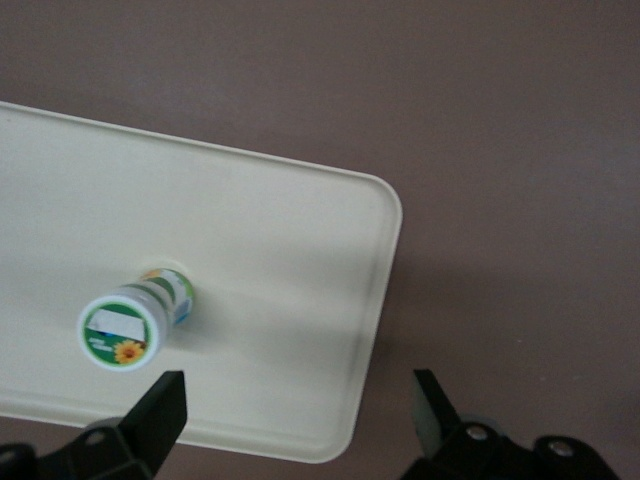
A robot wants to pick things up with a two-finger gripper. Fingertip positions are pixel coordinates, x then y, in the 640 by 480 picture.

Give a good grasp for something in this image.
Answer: [[101, 278], [172, 356]]

